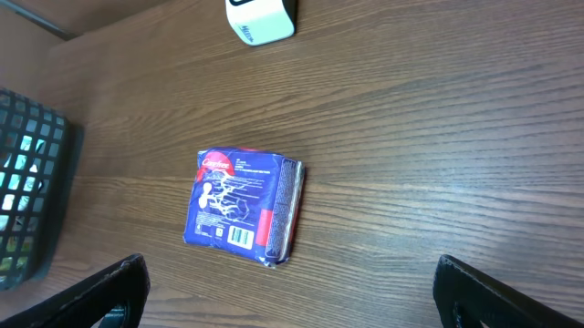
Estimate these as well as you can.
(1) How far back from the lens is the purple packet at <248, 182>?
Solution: about 13.2 in
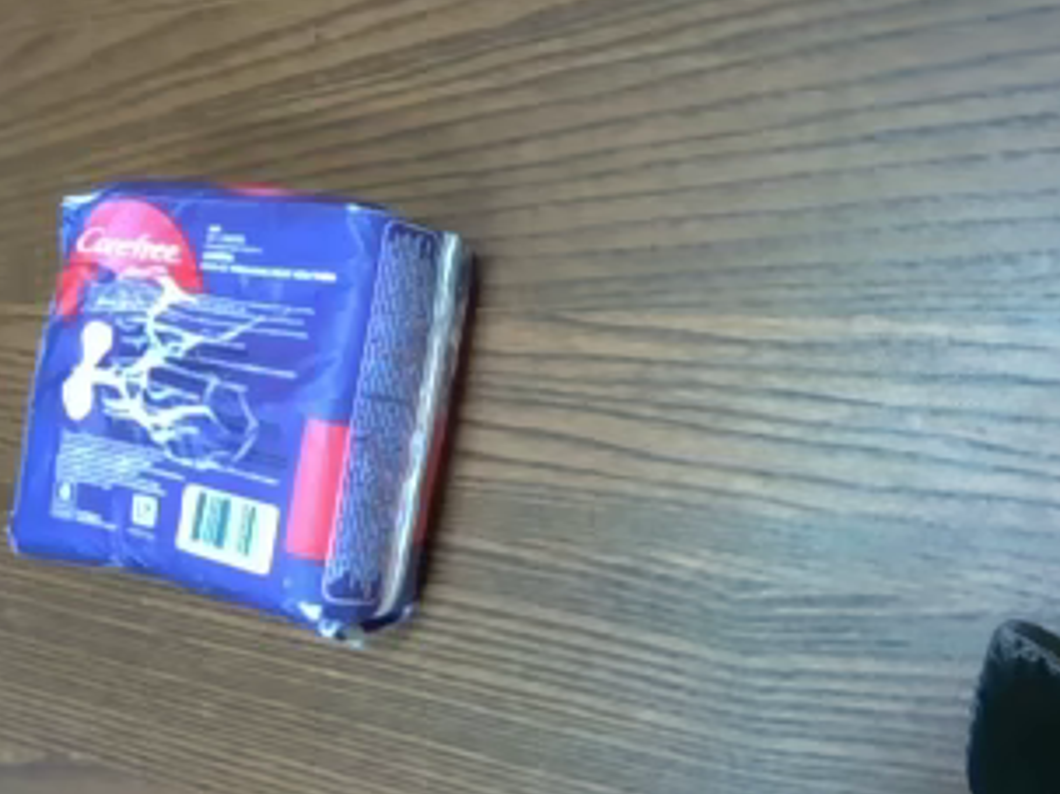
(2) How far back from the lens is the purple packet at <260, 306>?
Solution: about 13.1 in
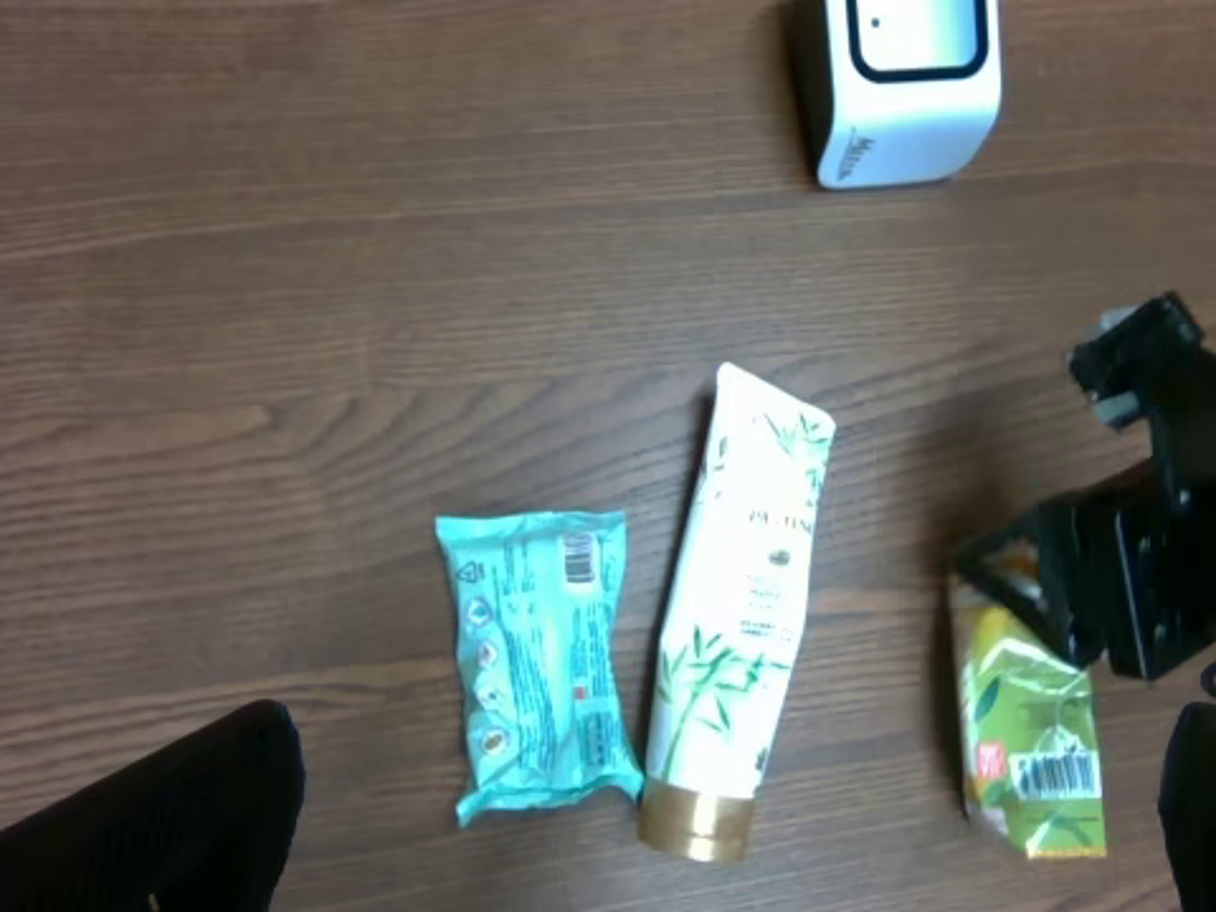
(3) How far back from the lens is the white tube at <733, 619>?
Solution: about 14.3 in
